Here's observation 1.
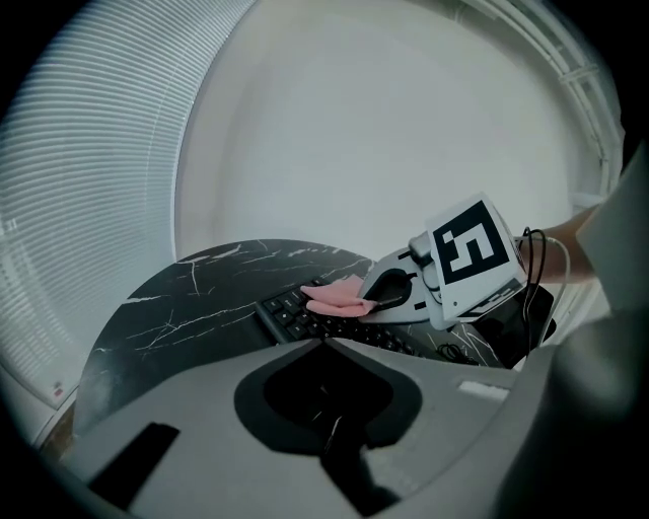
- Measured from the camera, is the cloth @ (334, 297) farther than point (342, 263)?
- Nope
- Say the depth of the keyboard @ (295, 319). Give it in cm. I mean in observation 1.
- About 18cm
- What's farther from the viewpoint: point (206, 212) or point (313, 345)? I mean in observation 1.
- Point (206, 212)
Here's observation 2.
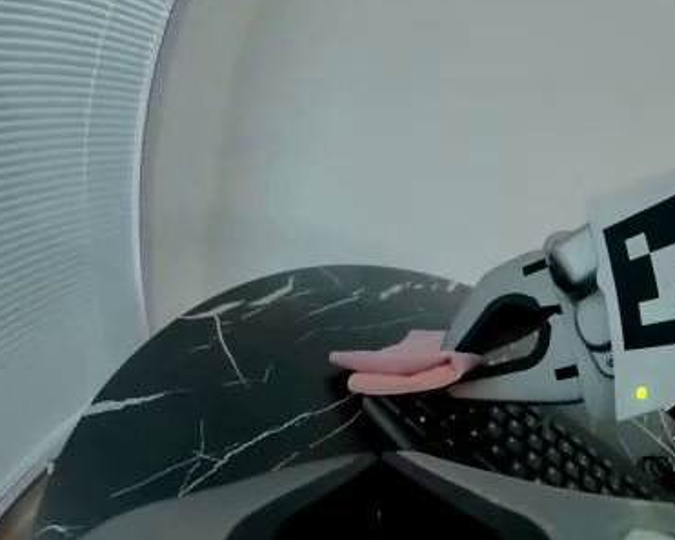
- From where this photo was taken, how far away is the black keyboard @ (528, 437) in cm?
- About 16cm
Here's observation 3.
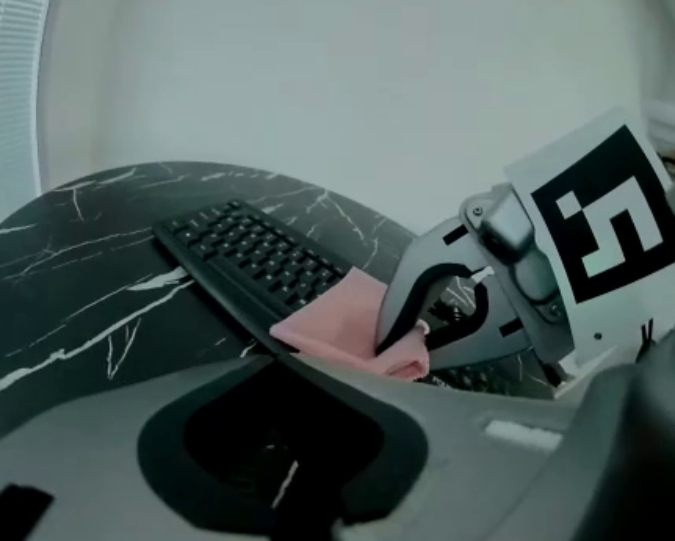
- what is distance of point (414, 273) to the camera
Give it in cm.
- About 17cm
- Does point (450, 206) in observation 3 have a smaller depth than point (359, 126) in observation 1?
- Nope
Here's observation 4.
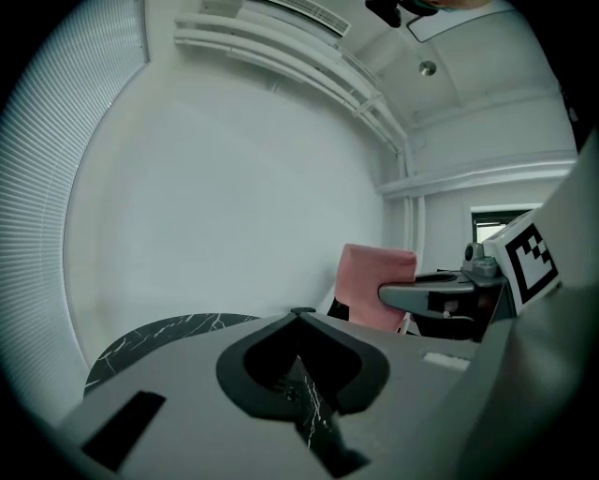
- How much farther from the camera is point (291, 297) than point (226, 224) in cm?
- About 25cm
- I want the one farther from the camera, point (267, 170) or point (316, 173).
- Point (316, 173)
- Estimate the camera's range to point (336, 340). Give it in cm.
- About 6cm
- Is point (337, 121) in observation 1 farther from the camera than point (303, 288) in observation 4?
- Nope
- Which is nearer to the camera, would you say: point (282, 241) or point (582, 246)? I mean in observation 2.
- Point (582, 246)
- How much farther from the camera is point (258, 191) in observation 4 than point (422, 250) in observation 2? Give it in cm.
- 21cm
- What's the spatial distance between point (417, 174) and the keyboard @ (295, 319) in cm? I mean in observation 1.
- About 86cm
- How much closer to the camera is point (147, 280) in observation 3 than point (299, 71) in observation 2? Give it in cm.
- 61cm
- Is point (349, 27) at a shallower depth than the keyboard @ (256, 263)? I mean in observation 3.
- Nope
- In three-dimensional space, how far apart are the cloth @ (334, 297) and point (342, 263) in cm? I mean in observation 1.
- About 26cm
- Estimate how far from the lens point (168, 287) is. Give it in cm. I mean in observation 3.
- About 17cm
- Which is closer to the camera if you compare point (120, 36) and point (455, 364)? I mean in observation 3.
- Point (455, 364)
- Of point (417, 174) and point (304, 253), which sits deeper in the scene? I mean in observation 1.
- Point (417, 174)
